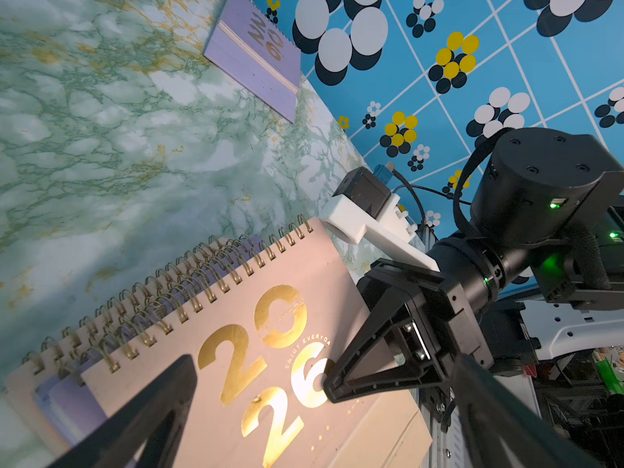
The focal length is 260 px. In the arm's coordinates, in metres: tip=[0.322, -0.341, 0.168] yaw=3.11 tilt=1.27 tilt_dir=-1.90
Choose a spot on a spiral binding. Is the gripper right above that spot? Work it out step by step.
Spiral binding: at (105, 334)
Going straight down, the gripper lands at: (205, 396)
Gap right in the image ≈ -0.055 m
Gap up in the image ≈ 0.029 m
Image right, in the arm's axes = (cos(yaw), sin(yaw)) = (cos(3.11), sin(3.11)) = (-1.000, 0.032)
Image up, in the arm's axes = (-sin(yaw), cos(yaw)) = (-0.032, -1.000)
Move = gap right * image right + gap up * image up = -0.055 * (-1.000, 0.032) + 0.029 * (-0.032, -1.000) = (0.054, -0.031) m
New position = tip + move = (0.322, -0.341) + (0.054, -0.031) = (0.376, -0.372) m
Length of the move = sqrt(0.054^2 + (-0.031)^2) = 0.062 m
Lined up (within 0.02 m)? 0.062 >= 0.02, so no
